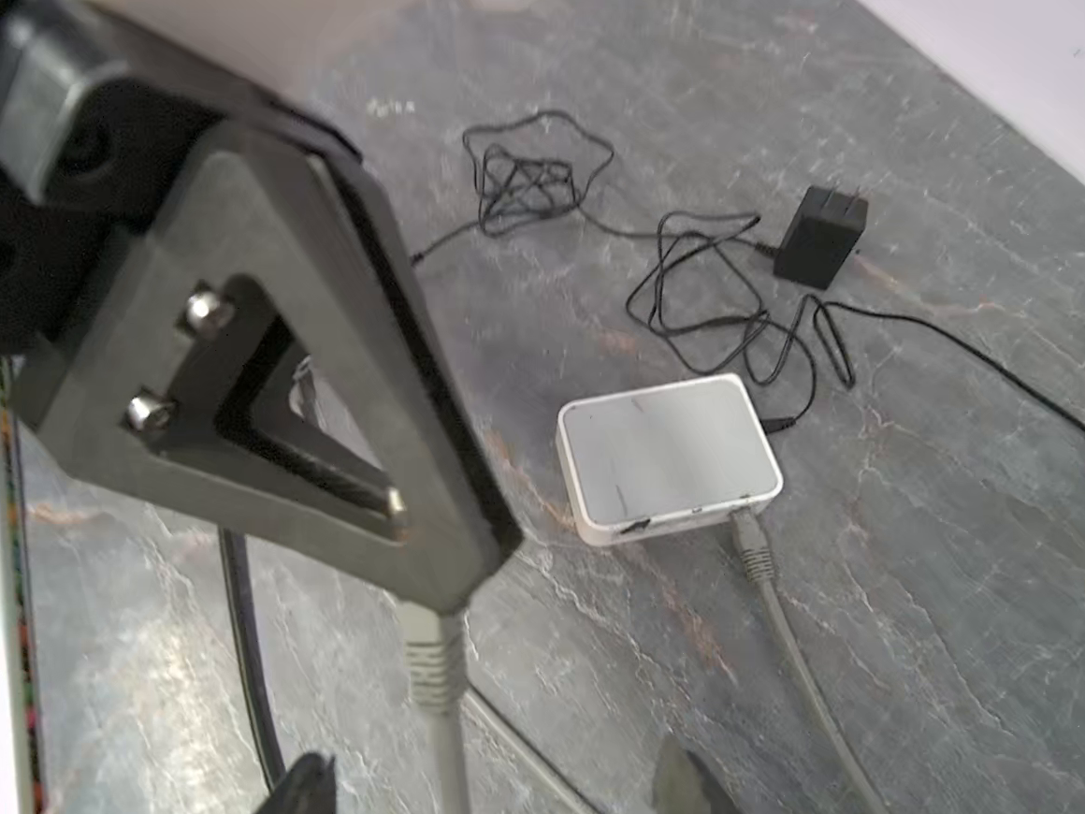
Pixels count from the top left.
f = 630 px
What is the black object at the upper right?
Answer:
A plug-in power adapter.
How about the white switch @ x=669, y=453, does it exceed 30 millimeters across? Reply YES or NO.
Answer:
YES.
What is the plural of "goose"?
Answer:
The plural of "goose" is "geese".
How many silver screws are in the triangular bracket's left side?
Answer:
Two screws.
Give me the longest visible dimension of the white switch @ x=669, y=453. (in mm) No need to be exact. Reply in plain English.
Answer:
I'd put the white switch @ x=669, y=453 at 108 millimeters.
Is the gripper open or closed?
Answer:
The gripper looks open, with a gap between its two fingertips.
